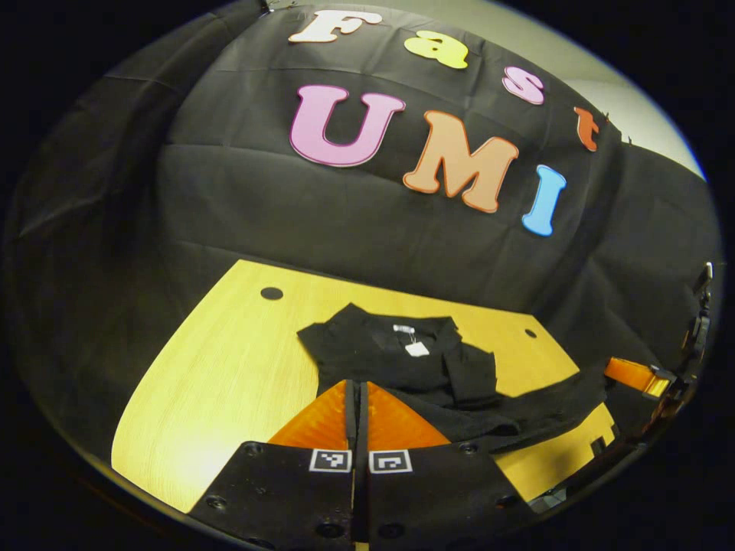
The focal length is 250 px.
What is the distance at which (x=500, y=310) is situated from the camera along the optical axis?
0.830 m

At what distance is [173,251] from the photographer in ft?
2.033

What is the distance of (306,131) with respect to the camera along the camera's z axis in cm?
53.8

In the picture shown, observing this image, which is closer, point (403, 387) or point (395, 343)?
point (403, 387)

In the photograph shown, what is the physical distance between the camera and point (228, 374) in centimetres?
28.8

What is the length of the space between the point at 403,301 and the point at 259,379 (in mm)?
438

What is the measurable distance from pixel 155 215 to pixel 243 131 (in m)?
0.432

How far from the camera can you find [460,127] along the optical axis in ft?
1.764

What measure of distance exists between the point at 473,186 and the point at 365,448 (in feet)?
2.427

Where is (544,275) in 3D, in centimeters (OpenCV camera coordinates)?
(70.2, -0.1, 77.6)

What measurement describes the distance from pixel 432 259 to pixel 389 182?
0.298 metres

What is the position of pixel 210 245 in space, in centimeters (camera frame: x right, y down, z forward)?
(-48.2, -10.8, 63.3)

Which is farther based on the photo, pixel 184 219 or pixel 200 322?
pixel 184 219

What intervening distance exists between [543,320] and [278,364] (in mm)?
1045

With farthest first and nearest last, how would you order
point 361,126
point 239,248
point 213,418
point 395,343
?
point 239,248, point 361,126, point 395,343, point 213,418

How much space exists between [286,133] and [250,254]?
0.417 m

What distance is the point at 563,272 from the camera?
2.530 ft

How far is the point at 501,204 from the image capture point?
2.132ft

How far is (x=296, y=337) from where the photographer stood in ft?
1.350

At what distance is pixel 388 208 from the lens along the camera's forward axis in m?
0.655

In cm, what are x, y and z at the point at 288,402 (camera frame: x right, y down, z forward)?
(-10.9, 20.0, 28.2)

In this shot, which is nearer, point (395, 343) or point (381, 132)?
point (395, 343)

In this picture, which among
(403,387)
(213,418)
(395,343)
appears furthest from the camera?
(395,343)
